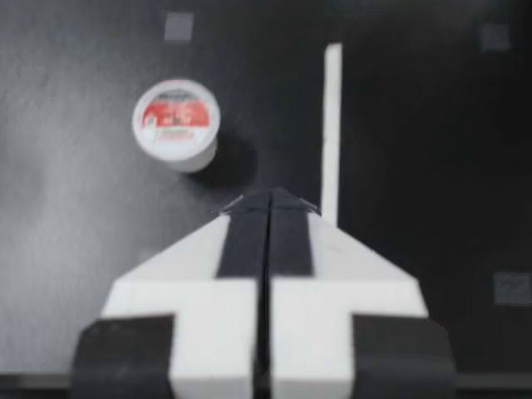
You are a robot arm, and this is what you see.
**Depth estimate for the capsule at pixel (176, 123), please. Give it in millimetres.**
306

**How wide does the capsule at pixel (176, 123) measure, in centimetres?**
5.1

